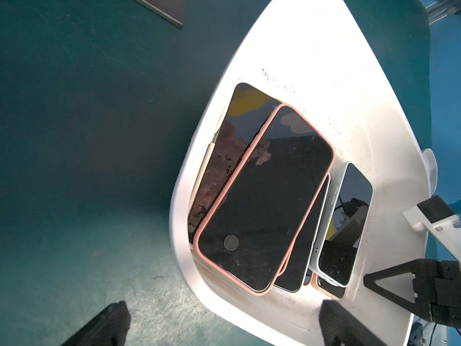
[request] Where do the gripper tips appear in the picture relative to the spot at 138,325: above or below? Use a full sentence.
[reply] The gripper tips appear above the spot at 138,325 in the picture.
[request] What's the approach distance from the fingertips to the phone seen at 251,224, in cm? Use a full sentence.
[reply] The along-axis distance from the fingertips to the phone seen at 251,224 works out to 7.7 centimetres.
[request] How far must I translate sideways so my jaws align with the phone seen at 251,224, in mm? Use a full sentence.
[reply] Relative to the jaws, the side-to-side position of the phone seen at 251,224 is 22 millimetres right.
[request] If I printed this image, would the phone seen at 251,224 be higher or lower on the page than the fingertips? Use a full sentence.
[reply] The phone seen at 251,224 is higher in the image.
